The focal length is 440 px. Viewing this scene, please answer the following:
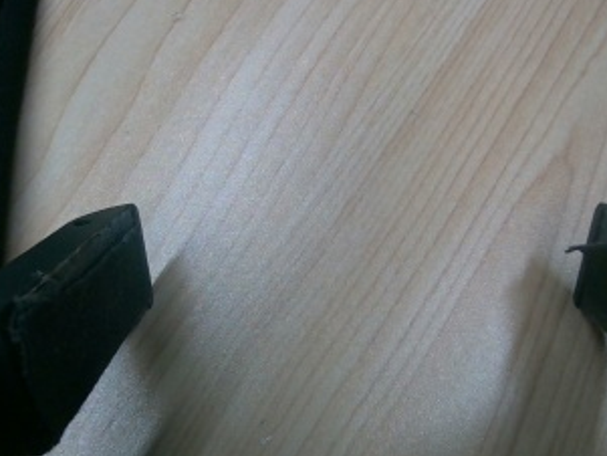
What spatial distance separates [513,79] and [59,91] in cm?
12.5

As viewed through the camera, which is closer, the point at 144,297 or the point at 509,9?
the point at 144,297

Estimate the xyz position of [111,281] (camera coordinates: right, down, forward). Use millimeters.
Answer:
(-32, 9, 75)

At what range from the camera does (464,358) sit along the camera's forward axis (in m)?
0.095

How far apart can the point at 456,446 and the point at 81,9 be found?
15.6 cm

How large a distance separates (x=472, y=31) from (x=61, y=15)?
123 millimetres

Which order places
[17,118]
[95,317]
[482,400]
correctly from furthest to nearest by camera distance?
[17,118] > [482,400] > [95,317]

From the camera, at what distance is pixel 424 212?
10.5 centimetres

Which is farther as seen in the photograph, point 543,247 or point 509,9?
point 509,9

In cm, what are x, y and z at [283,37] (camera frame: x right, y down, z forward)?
(-0.6, -5.6, 12.7)

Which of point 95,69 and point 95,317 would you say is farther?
point 95,69

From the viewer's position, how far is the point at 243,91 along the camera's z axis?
120 millimetres

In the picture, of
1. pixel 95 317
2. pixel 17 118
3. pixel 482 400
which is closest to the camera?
pixel 95 317

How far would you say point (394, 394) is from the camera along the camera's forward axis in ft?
0.309

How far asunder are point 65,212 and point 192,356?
48 millimetres

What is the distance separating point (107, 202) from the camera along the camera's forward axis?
11.1 cm

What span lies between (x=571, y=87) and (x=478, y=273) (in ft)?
0.205

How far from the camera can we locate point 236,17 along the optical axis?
0.131 metres

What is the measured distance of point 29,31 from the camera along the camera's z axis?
5.14 inches

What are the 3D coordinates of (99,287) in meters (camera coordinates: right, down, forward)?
(-0.032, 0.009, 0.071)

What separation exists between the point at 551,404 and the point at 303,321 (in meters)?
0.057

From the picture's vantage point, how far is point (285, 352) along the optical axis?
0.321ft

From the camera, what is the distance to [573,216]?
0.341 feet
